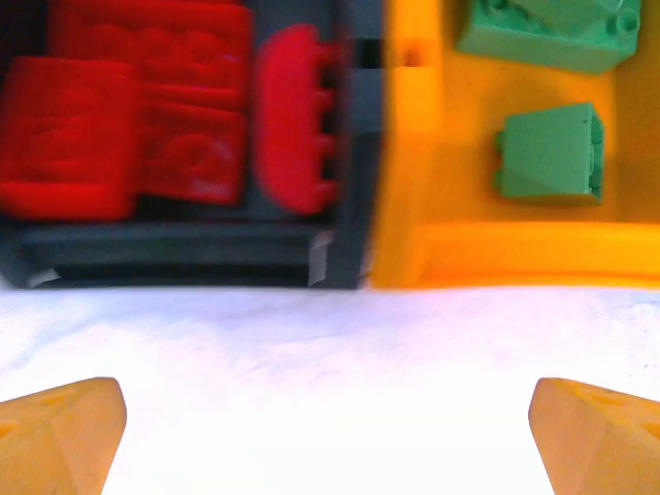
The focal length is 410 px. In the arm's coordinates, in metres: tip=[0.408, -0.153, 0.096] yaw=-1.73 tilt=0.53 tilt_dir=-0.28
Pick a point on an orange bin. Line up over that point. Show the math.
Orange bin: pixel (448, 232)
Going straight down, the gripper lands at: (313, 348)
Error right in the picture ≈ 0.039 m
Error up in the picture ≈ 0.043 m
Picture right, in the arm's axes = (cos(yaw), sin(yaw)) = (cos(-1.73), sin(-1.73)) = (-0.159, -0.987)
Picture up, in the arm's axes = (-sin(yaw), cos(yaw)) = (0.987, -0.159)
Move = error right × picture right + error up × picture up = 0.039 × (-0.159, -0.987) + 0.043 × (0.987, -0.159) = (0.036, -0.045) m
New position = tip + move = (0.408, -0.153) + (0.036, -0.045) = (0.444, -0.198) m
Distance to move = √(0.036² + (-0.045)²) = 0.058 m
Already lined up (within 0.02 m)? 0.058 ≥ 0.02, so no
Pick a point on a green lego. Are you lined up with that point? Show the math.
Green lego: pixel (553, 149)
Going straight down, the gripper lands at: (313, 348)
Error right in the picture ≈ 0.088 m
Error up in the picture ≈ 0.076 m
Picture right, in the arm's axes = (cos(yaw), sin(yaw)) = (cos(-1.73), sin(-1.73)) = (-0.159, -0.987)
Picture up, in the arm's axes = (-sin(yaw), cos(yaw)) = (0.987, -0.159)
Move = error right × picture right + error up × picture up = 0.088 × (-0.159, -0.987) + 0.076 × (0.987, -0.159) = (0.061, -0.099) m
New position = tip + move = (0.408, -0.153) + (0.061, -0.099) = (0.469, -0.252) m
Distance to move = √(0.061² + (-0.099)²) = 0.116 m
Lined up (within 0.02 m)? 0.116 ≥ 0.02, so no
